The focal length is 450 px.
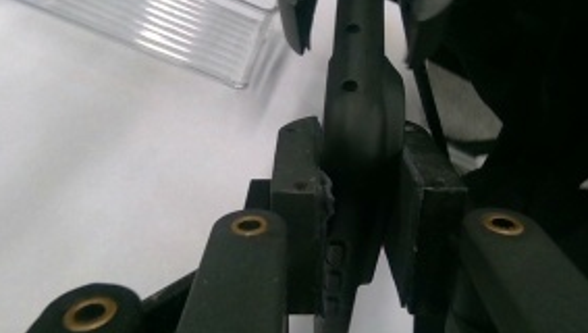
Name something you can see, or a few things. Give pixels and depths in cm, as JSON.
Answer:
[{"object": "case", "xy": [364, 109], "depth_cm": 8.7}]

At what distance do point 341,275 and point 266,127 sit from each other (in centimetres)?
23.8

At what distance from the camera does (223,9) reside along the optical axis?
1.286ft

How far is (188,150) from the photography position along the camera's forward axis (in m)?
0.295

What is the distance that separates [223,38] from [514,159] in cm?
26.2

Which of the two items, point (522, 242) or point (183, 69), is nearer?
point (522, 242)

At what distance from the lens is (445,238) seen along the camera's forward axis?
77mm

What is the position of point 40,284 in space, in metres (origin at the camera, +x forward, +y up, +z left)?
(0.221, -0.057, 0.122)

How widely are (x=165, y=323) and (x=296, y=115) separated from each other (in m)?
0.288

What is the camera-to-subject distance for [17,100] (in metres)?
0.275

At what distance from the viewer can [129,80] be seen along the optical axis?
0.314 meters

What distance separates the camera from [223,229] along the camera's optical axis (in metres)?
0.070

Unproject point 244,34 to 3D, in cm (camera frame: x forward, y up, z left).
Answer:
(38.2, 11.3, 4.2)

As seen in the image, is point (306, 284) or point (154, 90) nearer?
point (306, 284)

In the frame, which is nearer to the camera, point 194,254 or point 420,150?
point 420,150

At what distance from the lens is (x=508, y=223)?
7.2 cm

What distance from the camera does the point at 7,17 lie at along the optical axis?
1.014 feet

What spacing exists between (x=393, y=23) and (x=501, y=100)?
0.582 ft
